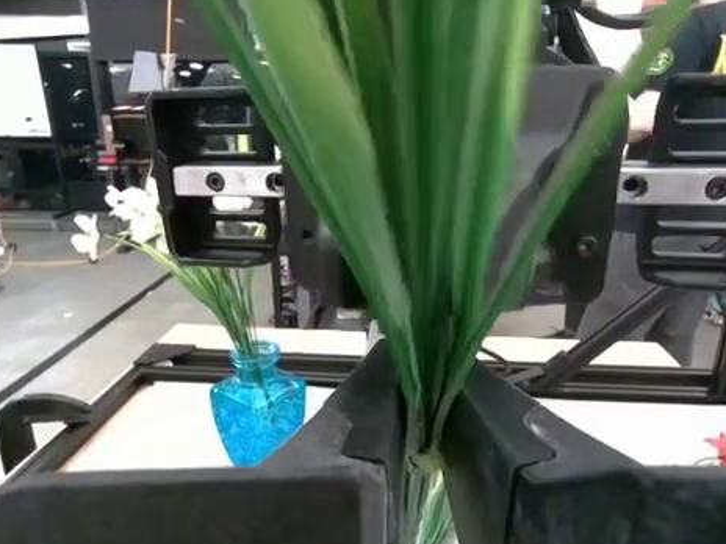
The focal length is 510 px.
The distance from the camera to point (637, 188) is 139 millimeters.
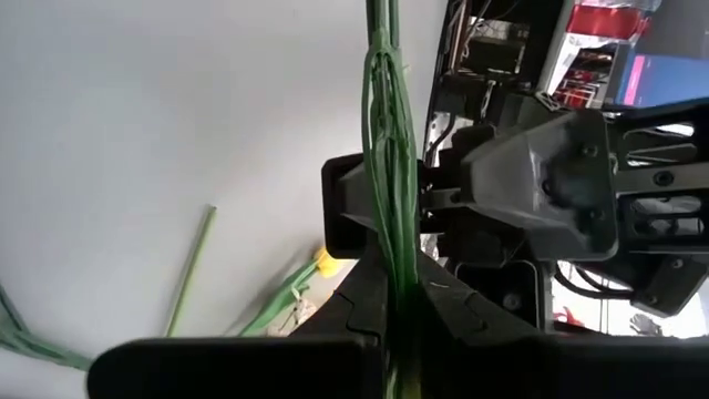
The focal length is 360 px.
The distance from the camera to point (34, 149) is 145 millimeters.
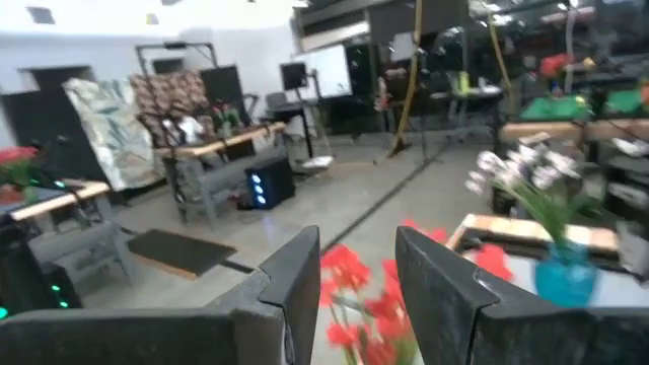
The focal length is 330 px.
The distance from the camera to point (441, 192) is 3226 millimeters.
